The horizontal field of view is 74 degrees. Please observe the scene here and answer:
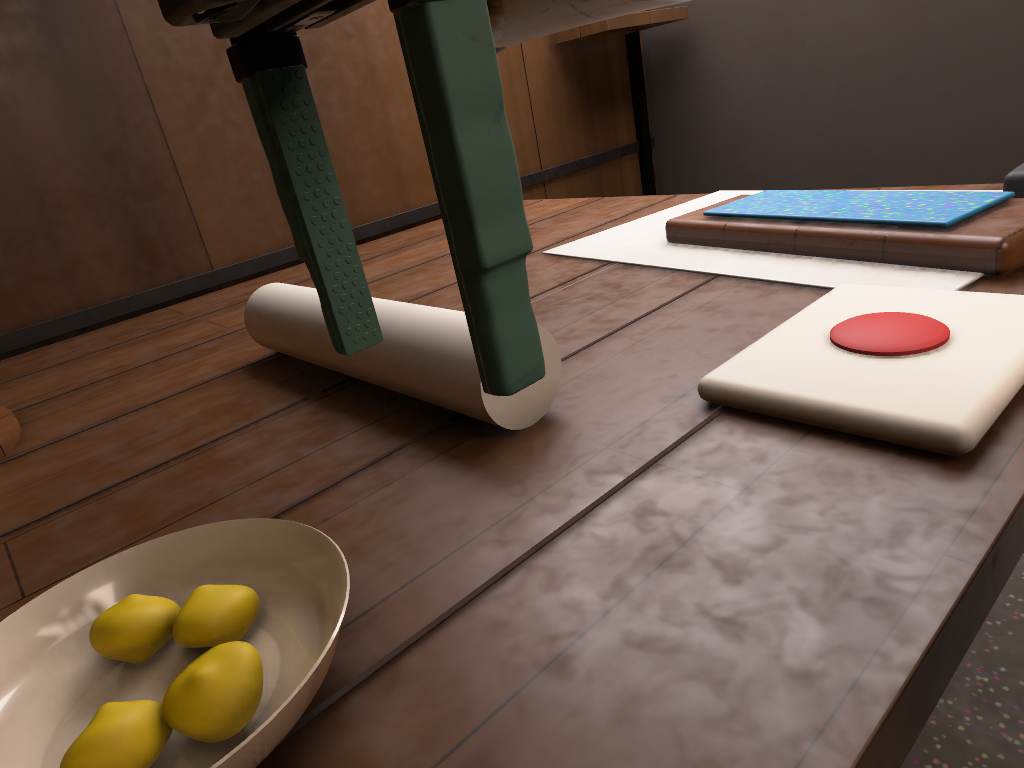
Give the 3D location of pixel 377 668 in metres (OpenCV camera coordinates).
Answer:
(-0.085, 0.179, 0.430)

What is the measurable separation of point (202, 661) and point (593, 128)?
2.489m

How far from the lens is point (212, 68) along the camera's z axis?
1.670 meters

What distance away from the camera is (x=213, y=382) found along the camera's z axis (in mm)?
1047

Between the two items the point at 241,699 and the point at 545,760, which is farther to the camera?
the point at 241,699

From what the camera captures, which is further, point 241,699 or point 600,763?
point 241,699

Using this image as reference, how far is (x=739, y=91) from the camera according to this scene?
245.3cm

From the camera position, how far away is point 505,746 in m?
0.365

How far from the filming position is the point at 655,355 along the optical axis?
81.6cm

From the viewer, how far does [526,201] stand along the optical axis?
2.151 meters

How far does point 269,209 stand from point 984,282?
1607mm

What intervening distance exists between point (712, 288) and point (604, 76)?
185.0cm

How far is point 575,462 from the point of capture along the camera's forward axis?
2.042 feet

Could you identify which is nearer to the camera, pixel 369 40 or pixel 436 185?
pixel 436 185

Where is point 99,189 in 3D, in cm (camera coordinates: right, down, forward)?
(-94.0, -44.3, 155.8)

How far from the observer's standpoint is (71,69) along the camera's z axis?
58.51 inches

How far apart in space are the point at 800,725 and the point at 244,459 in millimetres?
619

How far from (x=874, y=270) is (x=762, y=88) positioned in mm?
1751

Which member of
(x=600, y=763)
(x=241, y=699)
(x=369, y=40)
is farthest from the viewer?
(x=369, y=40)

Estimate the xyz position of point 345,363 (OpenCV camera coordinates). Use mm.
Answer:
(-210, -26, 864)

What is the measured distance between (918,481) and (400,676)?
0.393m

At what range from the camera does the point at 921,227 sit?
91.6 centimetres

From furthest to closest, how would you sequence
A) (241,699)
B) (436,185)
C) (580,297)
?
(580,297) → (241,699) → (436,185)
